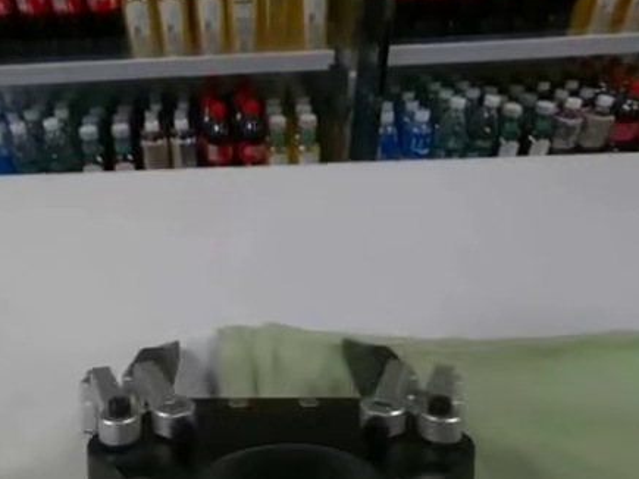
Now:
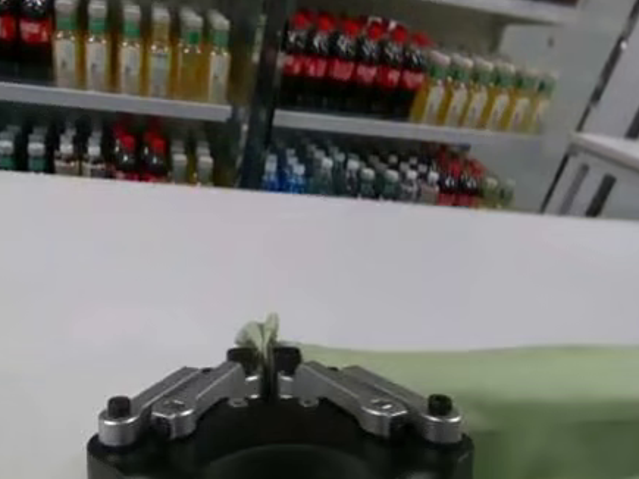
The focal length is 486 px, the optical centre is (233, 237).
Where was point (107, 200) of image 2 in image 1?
[184, 205]
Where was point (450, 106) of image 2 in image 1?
[632, 2]
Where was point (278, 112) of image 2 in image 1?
[393, 48]
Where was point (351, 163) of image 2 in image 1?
[490, 99]
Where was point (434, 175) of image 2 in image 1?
[605, 99]
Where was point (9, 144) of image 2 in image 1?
[93, 129]
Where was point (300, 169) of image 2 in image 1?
[424, 115]
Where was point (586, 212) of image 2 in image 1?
out of view
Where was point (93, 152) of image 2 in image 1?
[180, 125]
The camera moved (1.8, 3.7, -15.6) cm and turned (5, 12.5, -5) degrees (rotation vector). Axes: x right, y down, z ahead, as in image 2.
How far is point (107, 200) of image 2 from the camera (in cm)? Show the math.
Same point in image 1: (184, 205)
Lens distortion: small
Without the rotation = (184, 205) rotated by (-5, -12.5, 5) degrees = (74, 238)
Shift in y = 238 - 200 = 38 px
Pixels from centre = 238 - 237 = 1 px
Depth = (focal length × move down - pixels from centre × move ahead) / shift = (486 × 3.7 - 1 × (-15.6)) / 38 = (1798.2 - (-15.6)) / 38 = 1813.8 / 38 = 47.7 cm
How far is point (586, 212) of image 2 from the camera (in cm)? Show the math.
Same point in image 1: out of view, so can't triangulate
Depth by eye ≈ 244.8 cm
